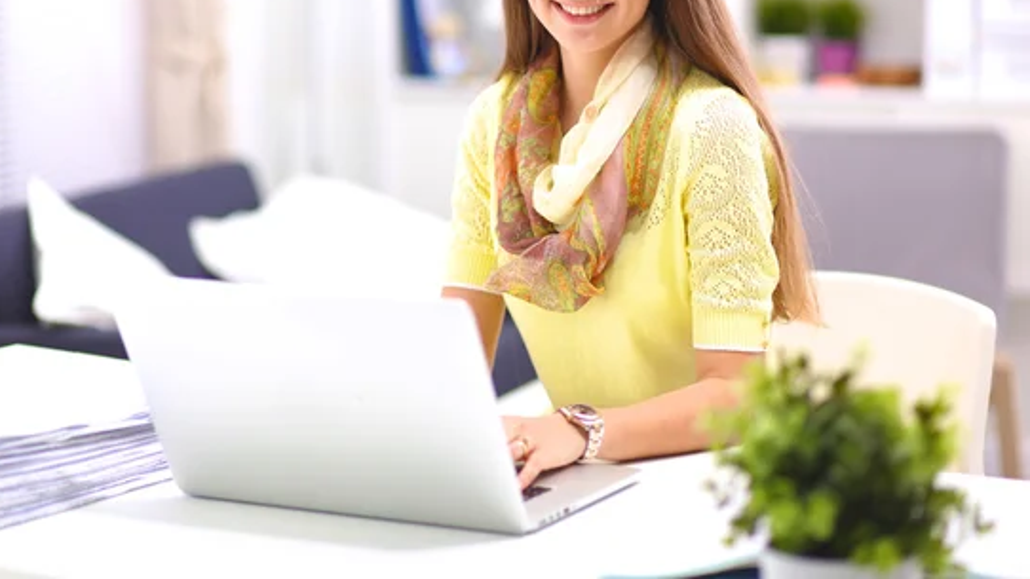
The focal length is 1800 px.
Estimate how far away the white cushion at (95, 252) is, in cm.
336.7
